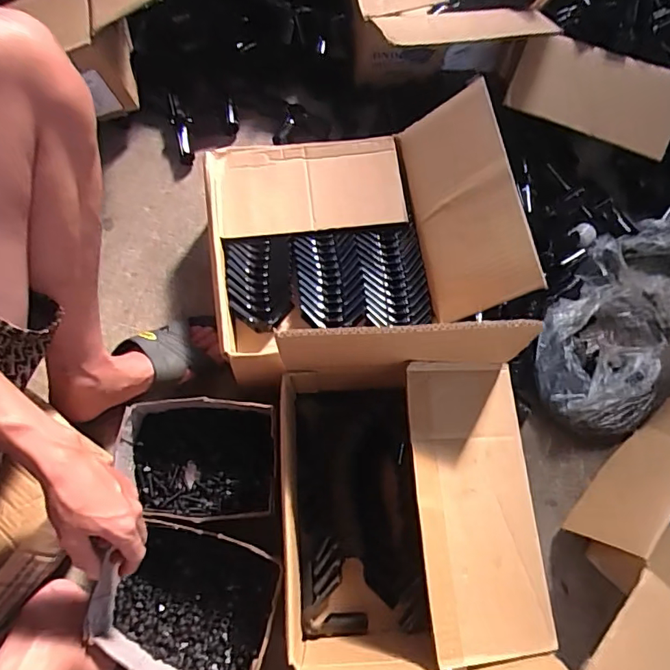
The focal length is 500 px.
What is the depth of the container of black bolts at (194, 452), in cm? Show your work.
Edges: (113, 459), (277, 459)
Physical size: about 21.8 cm
Size in the image = 277 - 113 = 164 px
Depth = focal length * physical size / size in the image = 500 * 21.8 / 164 = 66.5 cm
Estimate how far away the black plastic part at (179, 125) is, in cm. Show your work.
Edges: (171, 93), (190, 166)
Physical size: about 12.9 cm
Size in the image = sqrt((190 - 171)^2 + (166 - 93)^2) = 75 px
Depth = focal length * physical size / size in the image = 500 * 12.9 / 75 = 86.0 cm
